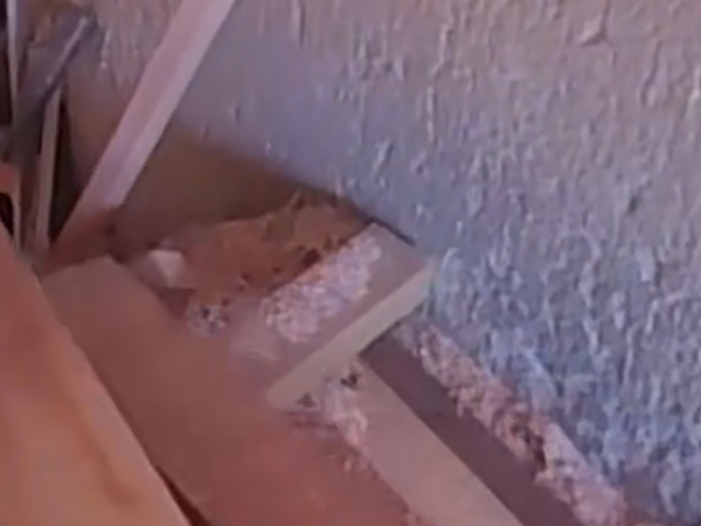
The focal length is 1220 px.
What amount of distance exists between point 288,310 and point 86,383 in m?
0.233

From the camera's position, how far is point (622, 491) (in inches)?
31.72

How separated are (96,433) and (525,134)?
325mm

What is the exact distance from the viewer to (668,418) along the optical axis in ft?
2.460

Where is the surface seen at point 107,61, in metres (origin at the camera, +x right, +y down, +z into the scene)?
(-0.251, -0.207, 1.218)

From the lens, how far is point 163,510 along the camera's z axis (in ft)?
1.868

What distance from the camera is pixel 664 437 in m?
0.759

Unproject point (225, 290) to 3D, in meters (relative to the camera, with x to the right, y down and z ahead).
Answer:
(-0.099, 0.021, 0.953)

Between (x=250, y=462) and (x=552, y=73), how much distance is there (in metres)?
0.282

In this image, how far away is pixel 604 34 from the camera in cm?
67.8

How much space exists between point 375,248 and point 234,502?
11.43 inches

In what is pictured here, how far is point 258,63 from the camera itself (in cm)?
97.8

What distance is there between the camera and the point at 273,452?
2.189 feet

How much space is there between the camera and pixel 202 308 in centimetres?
94.8

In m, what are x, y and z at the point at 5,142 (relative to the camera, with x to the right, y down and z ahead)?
(-0.360, -0.125, 1.230)

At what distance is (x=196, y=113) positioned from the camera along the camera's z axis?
3.477 ft
